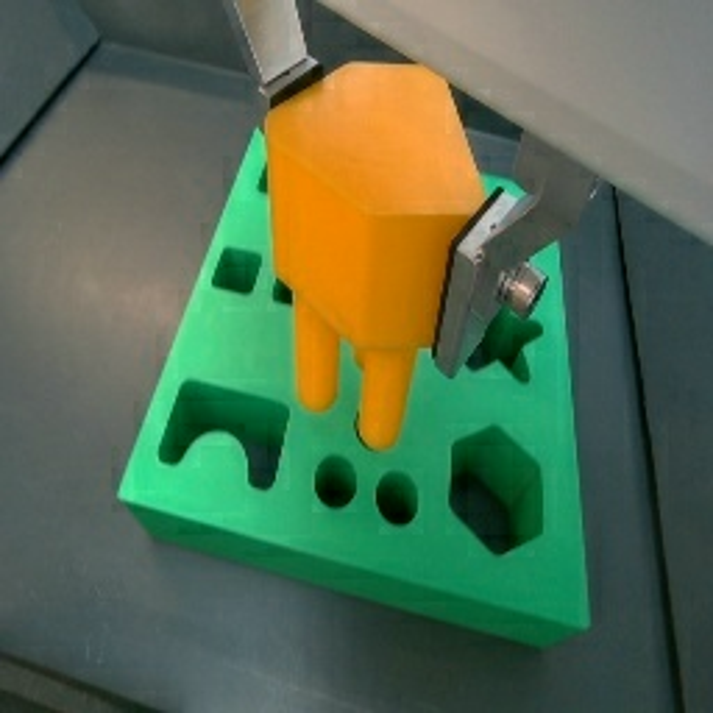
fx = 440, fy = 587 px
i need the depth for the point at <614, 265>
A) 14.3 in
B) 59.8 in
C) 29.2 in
A
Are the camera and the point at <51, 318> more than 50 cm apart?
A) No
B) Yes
A
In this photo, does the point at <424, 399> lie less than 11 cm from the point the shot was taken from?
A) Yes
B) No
B
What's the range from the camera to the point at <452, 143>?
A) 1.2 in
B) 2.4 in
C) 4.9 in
C
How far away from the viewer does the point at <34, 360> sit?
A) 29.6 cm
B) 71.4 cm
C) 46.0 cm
A
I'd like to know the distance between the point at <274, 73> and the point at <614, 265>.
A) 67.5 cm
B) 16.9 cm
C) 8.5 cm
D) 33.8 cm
D
